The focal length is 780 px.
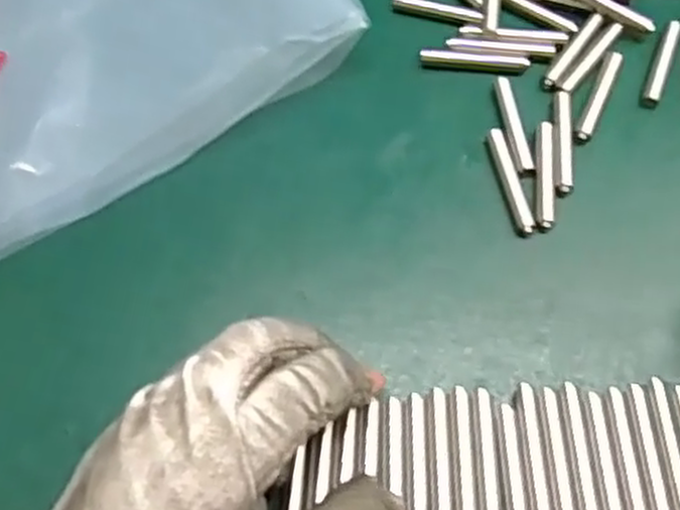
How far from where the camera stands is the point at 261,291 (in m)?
0.314

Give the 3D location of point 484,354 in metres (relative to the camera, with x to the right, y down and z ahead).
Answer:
(0.054, 0.037, 0.293)

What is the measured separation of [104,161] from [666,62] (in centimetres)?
24.6

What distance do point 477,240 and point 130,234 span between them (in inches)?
5.53

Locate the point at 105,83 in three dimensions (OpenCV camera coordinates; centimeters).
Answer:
(-9.8, -7.3, 33.8)

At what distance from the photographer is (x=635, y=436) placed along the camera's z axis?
0.270 meters

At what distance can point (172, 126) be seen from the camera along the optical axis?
0.324 m

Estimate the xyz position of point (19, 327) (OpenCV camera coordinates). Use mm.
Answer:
(-123, 27, 324)

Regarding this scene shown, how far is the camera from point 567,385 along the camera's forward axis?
0.281 m

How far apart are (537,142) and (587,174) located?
0.082 feet

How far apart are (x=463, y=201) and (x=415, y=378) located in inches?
3.05

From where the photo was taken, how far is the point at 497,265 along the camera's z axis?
1.009 feet

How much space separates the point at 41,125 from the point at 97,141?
0.027 metres

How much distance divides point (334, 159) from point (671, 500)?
0.594ft

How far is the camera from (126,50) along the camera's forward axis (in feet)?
1.116

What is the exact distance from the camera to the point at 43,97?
13.45 inches

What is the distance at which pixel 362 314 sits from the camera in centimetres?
30.3

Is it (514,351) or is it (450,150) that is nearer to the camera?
(514,351)

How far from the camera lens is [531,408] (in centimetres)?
27.8

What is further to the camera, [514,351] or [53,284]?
[53,284]
